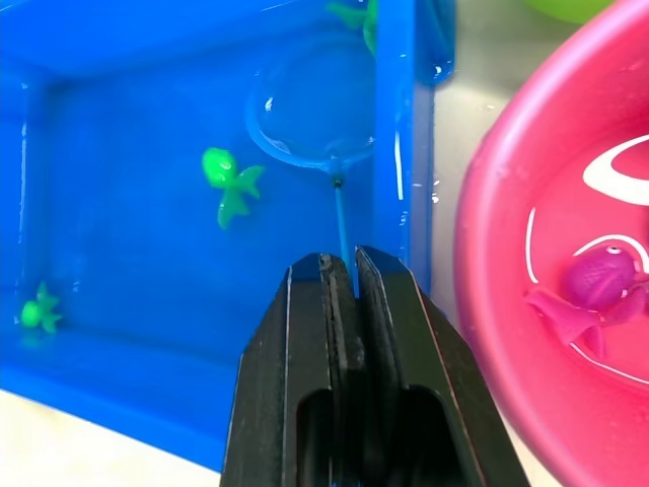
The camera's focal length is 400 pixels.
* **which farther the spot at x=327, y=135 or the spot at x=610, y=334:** the spot at x=327, y=135
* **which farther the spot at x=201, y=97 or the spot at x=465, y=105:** the spot at x=201, y=97
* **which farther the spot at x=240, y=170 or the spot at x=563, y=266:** the spot at x=240, y=170
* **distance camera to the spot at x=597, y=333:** 13.1 cm
